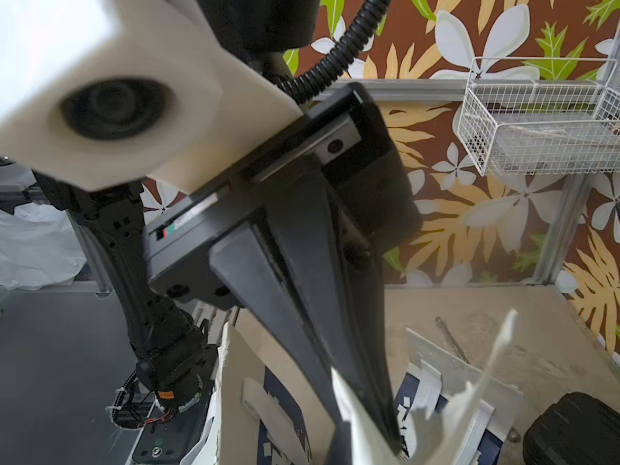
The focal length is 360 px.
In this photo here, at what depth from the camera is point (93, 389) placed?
640 millimetres

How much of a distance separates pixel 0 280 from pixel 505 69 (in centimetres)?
110.0

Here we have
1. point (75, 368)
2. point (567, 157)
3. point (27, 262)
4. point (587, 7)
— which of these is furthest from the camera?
point (27, 262)

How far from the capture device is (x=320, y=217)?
0.375ft

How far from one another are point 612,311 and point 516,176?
1.009ft

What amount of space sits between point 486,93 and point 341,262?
63.1 cm

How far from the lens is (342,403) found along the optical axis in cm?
9.6

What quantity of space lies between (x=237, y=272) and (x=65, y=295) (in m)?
0.887

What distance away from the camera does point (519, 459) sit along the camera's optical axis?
47.4cm

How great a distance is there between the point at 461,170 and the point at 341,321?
0.693 meters

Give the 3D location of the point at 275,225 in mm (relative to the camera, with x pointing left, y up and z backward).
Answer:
(11, 2, -121)

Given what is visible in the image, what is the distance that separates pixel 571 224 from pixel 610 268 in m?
0.128

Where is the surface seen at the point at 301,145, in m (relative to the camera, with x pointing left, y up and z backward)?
(0.002, 0.029, -0.132)

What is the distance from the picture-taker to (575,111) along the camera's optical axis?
610mm

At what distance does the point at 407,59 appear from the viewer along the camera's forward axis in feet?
1.995

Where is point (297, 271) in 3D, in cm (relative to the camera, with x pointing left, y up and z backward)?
(0.3, -1.2, -11.4)

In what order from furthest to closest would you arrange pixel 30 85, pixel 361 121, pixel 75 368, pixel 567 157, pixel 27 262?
pixel 27 262 → pixel 75 368 → pixel 567 157 → pixel 361 121 → pixel 30 85

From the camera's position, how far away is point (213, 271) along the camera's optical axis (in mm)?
138

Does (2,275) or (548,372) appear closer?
(548,372)

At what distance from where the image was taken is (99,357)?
69.7 cm

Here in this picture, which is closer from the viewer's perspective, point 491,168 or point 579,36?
point 491,168

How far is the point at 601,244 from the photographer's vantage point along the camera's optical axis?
650mm

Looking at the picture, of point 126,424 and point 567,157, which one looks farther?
point 126,424
